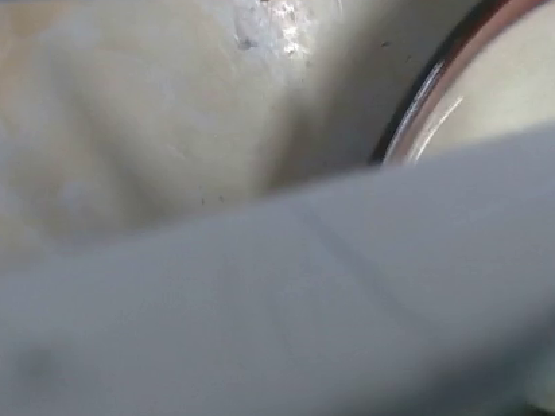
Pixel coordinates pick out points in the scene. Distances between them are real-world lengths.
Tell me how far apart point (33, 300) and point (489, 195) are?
0.351 ft

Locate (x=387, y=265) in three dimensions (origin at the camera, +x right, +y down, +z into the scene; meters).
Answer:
(0.025, 0.013, 0.130)

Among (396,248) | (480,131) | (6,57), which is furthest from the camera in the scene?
(480,131)

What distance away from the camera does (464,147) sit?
15.7 centimetres

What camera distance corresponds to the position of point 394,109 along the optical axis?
14.8cm

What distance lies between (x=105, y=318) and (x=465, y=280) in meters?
0.076

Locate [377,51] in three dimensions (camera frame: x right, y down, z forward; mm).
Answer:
(25, -38, 141)

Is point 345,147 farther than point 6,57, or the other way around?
point 345,147

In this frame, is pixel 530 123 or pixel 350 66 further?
pixel 530 123

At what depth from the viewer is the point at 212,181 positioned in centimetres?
13.6

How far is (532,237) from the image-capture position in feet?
0.454

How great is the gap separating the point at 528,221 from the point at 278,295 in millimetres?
68

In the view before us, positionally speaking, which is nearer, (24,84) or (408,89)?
(24,84)

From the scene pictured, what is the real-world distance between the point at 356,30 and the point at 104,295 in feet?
0.264

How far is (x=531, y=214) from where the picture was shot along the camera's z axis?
0.143 m

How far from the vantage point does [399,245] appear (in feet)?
0.440

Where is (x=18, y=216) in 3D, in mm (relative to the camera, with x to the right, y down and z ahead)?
(-50, 2, 122)

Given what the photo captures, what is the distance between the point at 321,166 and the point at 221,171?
1.00 inches

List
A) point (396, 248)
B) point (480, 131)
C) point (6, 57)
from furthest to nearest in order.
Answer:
point (480, 131) > point (396, 248) > point (6, 57)

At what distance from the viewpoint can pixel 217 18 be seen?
12.3 cm

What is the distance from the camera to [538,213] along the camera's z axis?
144 millimetres

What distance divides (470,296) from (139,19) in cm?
8.9

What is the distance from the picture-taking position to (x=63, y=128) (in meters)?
0.120
